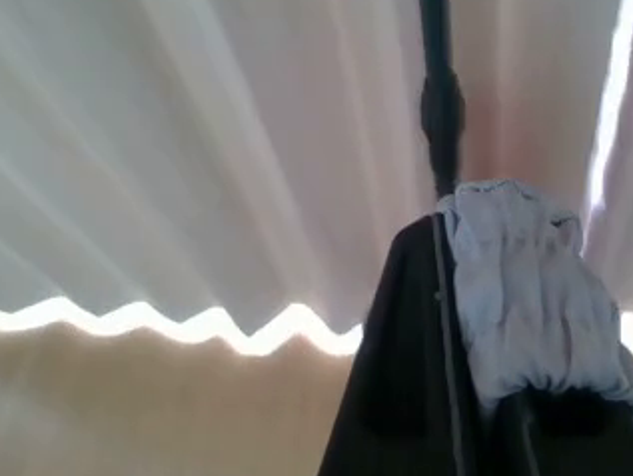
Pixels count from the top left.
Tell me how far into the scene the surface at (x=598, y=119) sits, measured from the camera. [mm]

approximately 682 mm

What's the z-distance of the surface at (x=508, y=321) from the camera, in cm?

approximately 8.3 cm

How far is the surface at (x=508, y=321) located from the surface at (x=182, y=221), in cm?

approximately 100.7 cm

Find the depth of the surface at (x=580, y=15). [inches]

approximately 22.9 in

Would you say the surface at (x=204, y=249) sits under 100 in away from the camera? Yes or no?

yes

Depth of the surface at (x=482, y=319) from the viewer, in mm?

approximately 84 mm

